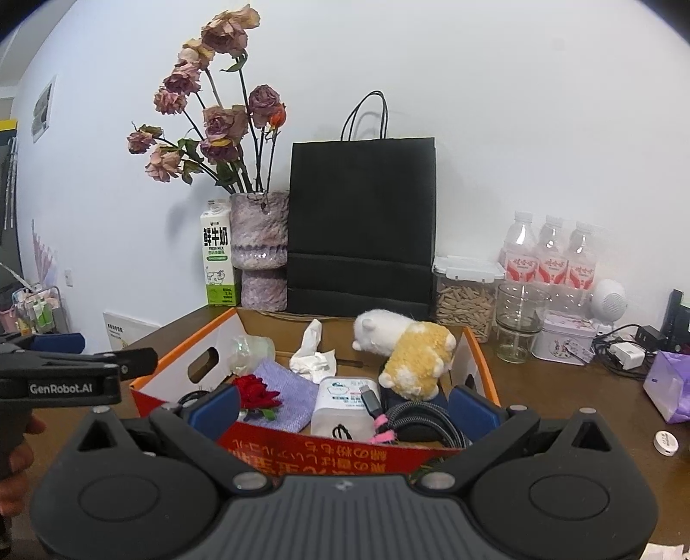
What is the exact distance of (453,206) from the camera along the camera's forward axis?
0.55m

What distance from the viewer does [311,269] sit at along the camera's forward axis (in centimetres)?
56.2

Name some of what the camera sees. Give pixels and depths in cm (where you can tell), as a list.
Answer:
- seed jar [466,297]: 49.2 cm
- crumpled tissue [313,356]: 41.5 cm
- braided cable [410,420]
- white-and-yellow plush toy [408,349]: 31.6 cm
- glass [520,319]
- white tin [343,405]: 28.8 cm

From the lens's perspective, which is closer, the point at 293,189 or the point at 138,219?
the point at 293,189

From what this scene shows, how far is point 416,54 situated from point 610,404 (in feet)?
2.25

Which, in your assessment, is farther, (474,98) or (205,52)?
(474,98)

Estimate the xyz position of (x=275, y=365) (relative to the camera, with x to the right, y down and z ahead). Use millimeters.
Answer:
(-87, 67, 383)

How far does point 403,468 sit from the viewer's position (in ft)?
0.69

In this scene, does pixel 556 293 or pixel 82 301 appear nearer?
pixel 556 293

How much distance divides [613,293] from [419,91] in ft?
1.71

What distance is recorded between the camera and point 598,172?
16.73 inches

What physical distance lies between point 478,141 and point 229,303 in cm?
61.0

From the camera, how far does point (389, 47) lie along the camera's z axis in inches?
18.62

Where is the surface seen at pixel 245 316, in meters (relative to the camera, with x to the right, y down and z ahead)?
(-0.149, 0.008, 0.459)

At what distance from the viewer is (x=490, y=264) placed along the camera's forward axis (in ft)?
1.73

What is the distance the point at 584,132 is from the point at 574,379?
45.3cm

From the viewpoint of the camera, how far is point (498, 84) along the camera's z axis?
0.44 metres

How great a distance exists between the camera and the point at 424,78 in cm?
48.1
